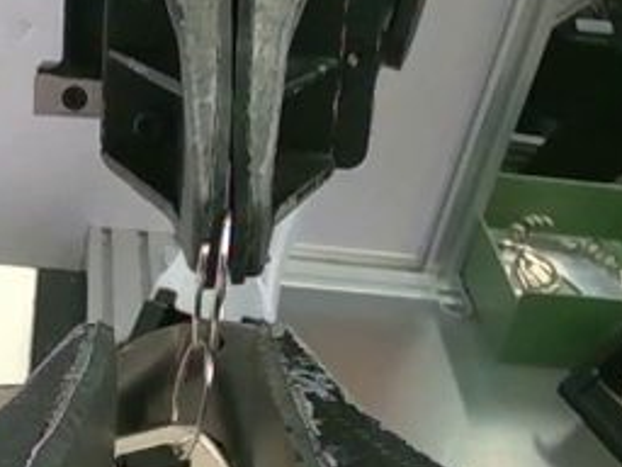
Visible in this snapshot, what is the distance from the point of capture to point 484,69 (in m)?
0.816

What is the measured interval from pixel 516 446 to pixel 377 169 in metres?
0.241

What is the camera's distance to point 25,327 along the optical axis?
0.725m

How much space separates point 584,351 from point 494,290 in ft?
0.263

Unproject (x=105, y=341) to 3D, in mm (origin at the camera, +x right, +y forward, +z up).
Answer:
(-26, 129, -13)

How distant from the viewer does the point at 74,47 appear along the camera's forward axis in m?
0.245

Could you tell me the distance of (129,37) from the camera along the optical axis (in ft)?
0.743

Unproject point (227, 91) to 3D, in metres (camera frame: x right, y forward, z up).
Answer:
(-0.015, 0.181, 0.024)

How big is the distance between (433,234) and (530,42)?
0.595 ft

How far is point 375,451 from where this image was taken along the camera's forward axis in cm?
9.7

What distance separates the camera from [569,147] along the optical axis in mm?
2458

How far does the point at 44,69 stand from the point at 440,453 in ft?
1.743

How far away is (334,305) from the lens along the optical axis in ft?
2.737

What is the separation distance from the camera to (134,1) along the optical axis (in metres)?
0.225

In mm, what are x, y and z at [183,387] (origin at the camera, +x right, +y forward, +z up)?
(-21, 169, -25)

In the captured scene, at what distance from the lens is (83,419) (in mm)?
107
